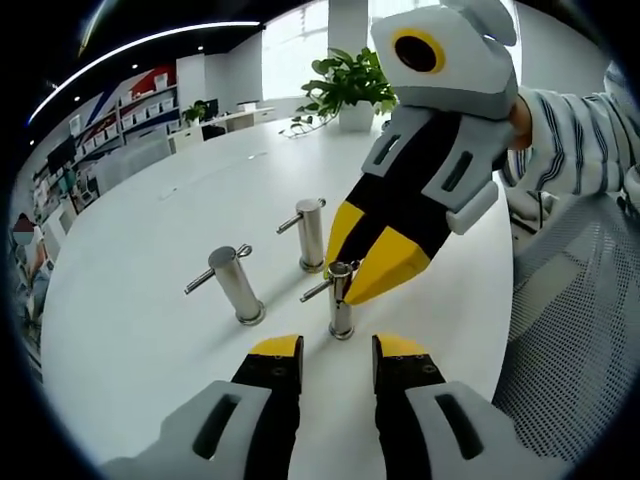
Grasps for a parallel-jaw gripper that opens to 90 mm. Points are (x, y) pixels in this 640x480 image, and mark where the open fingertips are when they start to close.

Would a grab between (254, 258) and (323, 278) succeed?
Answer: No

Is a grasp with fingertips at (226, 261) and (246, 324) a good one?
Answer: Yes

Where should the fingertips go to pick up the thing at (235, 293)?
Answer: [[184, 315], [271, 286]]

